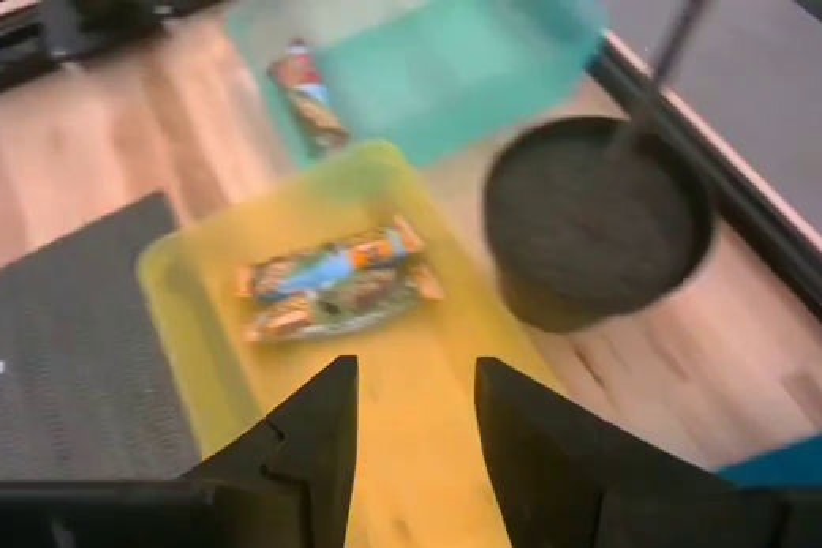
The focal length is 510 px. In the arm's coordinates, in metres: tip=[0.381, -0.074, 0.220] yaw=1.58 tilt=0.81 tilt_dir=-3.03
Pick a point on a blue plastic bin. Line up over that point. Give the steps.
Blue plastic bin: at (441, 68)
Spot straight below the gripper: (424, 479)
Error right in the picture ~ 0.031 m
Error up in the picture ~ 0.343 m
Picture right, in the arm's axes = (cos(yaw), sin(yaw)) = (cos(1.58), sin(1.58)) = (-0.009, 1.000)
Picture up, in the arm's axes = (-sin(yaw), cos(yaw)) = (-1.000, -0.009)
Move = error right * picture right + error up * picture up = 0.031 * (-0.009, 1.000) + 0.343 * (-1.000, -0.009) = (-0.343, 0.028) m
Goal = tip + move = (0.381, -0.074) + (-0.343, 0.028) = (0.038, -0.046) m
Distance to move = sqrt((-0.343)**2 + 0.028**2) = 0.344 m
Lined up already (within 0.02 m)? 0.344 >= 0.02, so no
